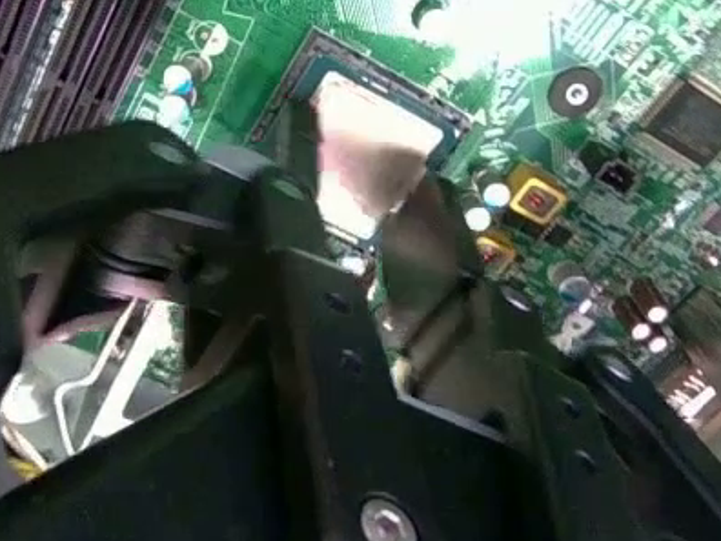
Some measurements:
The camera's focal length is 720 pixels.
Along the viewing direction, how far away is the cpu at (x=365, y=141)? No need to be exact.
0.16 m
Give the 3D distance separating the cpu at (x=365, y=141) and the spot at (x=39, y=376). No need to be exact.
0.11 m
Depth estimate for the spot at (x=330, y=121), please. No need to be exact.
0.16 m
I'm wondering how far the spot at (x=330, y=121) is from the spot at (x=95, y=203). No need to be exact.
0.07 m
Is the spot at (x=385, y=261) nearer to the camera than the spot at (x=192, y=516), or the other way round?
The spot at (x=192, y=516)
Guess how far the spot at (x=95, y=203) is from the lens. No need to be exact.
0.09 m
